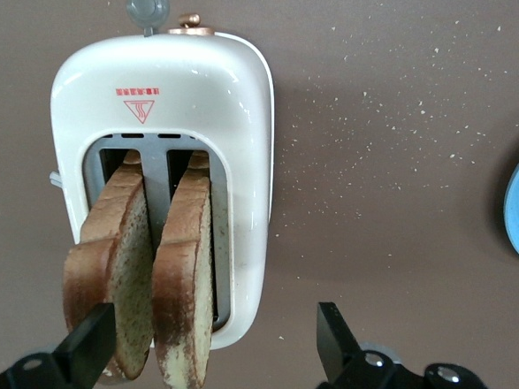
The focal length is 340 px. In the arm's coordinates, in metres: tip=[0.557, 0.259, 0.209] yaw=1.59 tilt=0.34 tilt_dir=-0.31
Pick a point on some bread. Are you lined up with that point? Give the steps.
Bread: pixel (181, 276)
Where the gripper would land: (232, 245)
Offset right in the picture ≈ -0.014 m
Offset up in the picture ≈ 0.025 m, after correcting for the viewing angle (in raw pixels, the point is below the landing spot)
Picture right, in the arm's axes = (cos(yaw), sin(yaw)) = (cos(1.59), sin(1.59)) = (-0.019, 1.000)
Picture up, in the arm's axes = (-sin(yaw), cos(yaw)) = (-1.000, -0.019)
Move = offset right * picture right + offset up * picture up = -0.014 * (-0.019, 1.000) + 0.025 * (-1.000, -0.019) = (-0.025, -0.014) m
New position = tip + move = (0.557, 0.259) + (-0.025, -0.014) = (0.532, 0.245) m
Distance to move = sqrt((-0.025)^2 + (-0.014)^2) = 0.029 m
Lined up (within 0.02 m)? 0.029 >= 0.02, so no
